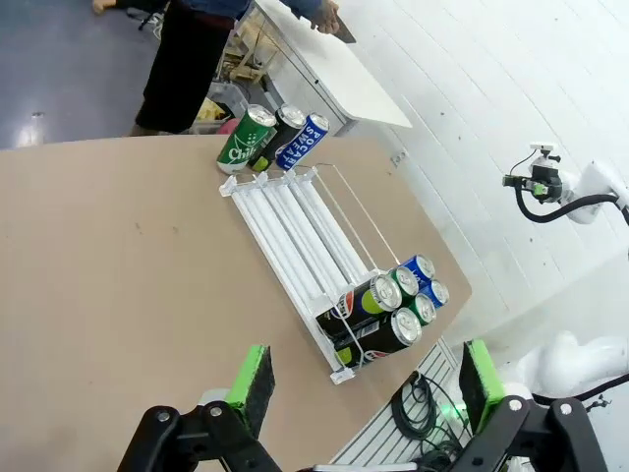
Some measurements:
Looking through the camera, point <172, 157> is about 56 centimetres away.
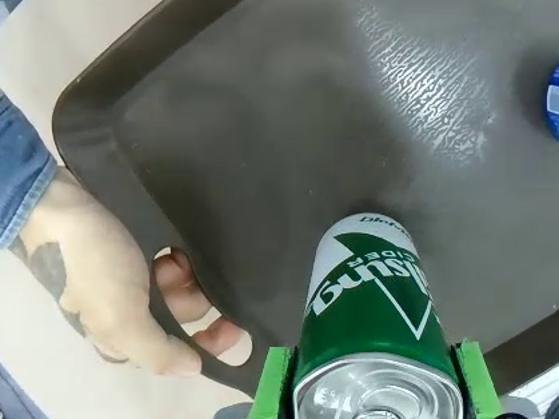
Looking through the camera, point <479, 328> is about 26 centimetres away.
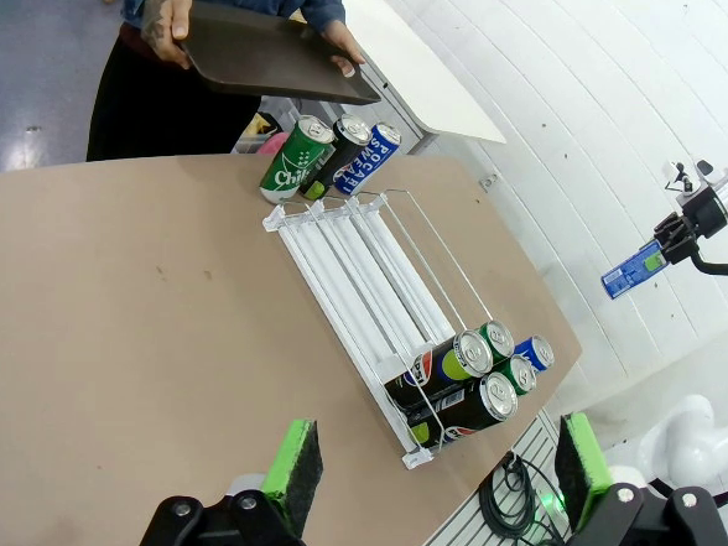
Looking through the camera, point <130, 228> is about 47 centimetres away.
